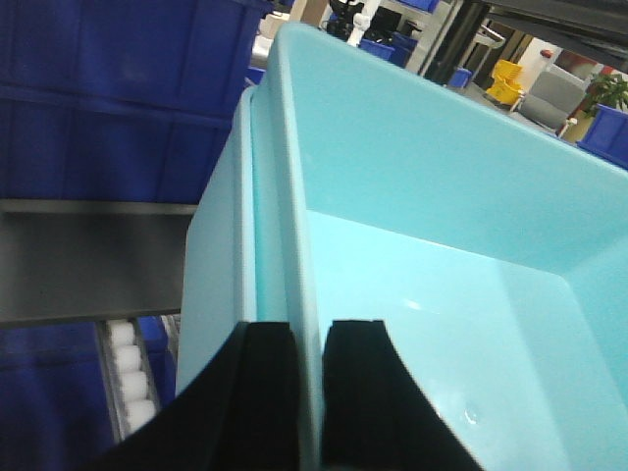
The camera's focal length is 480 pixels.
[request] Say whether point (549, 234) is located less than 50 centimeters from the camera that shot this. True or false?
[reply] true
[request] I'd like the distance from the camera to point (380, 198). Measure in cm.
[reply] 27 centimeters
[request] How far does point (538, 447) lie from the point of view of this shot? Measure in cm.
[reply] 26 centimeters
